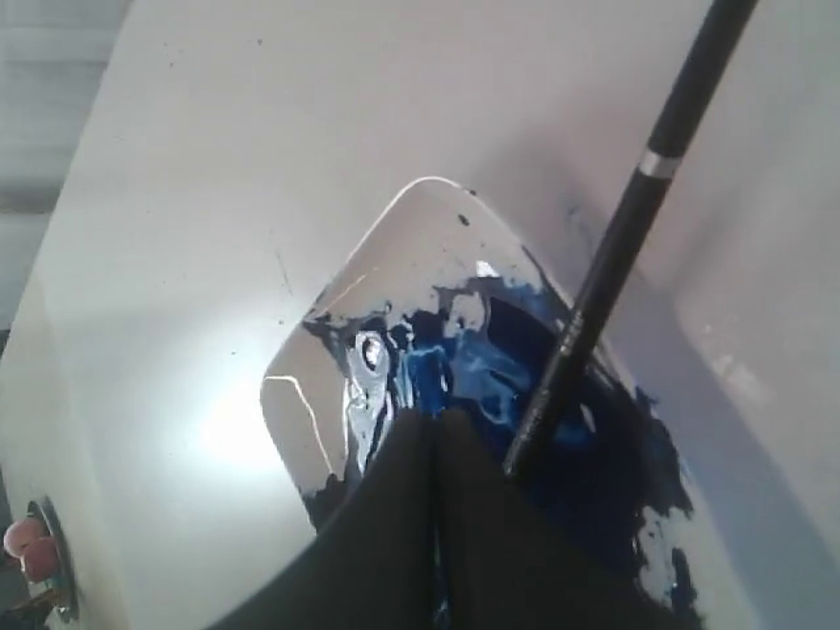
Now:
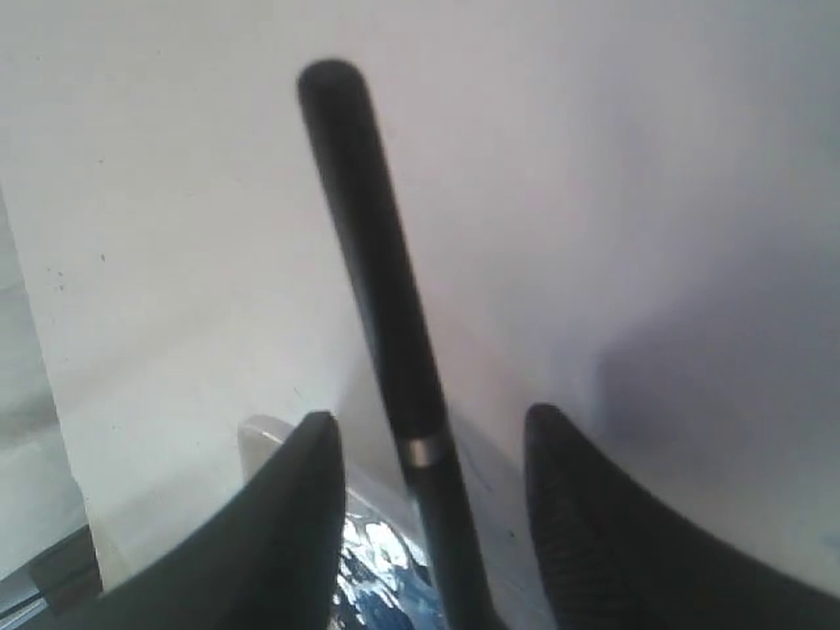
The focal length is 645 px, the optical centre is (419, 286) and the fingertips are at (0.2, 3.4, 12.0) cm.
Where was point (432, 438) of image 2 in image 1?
[668, 160]
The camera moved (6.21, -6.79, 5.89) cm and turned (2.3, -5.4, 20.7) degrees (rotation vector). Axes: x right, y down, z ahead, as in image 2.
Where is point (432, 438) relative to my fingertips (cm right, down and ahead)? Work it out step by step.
In image 1: (668, 160)
Lens distortion: small
Without the rotation = (668, 160) rotated by (-2.3, 5.4, -20.7) degrees = (678, 89)
Disparity in y = 89 − 438 = -349 px
Pixels from centre = 89 − 286 = -197 px
Depth = (focal length × move down − pixels from centre × move ahead) / disparity = (645 × (-6.79) − (-197) × 5.89) / (-349) = (-4379.55 − (-1160.33)) / (-349) = -3219.22 / (-349) = 9.2 cm
Right of the camera = (x − centre x) × depth / focal length = (432 − 419) × 9.2 / 645 = 0.2 cm
Down from the camera = (y − centre y) × depth / focal length = (438 − 286) × 9.2 / 645 = 2.2 cm
Offset = (right, down, depth) − fingertips = (0.2, 2.2, 9.2) − (0.2, 3.4, 12.0) = (0.0, -1.2, -2.8) cm
If I closed now, would that point be between the fingertips? no
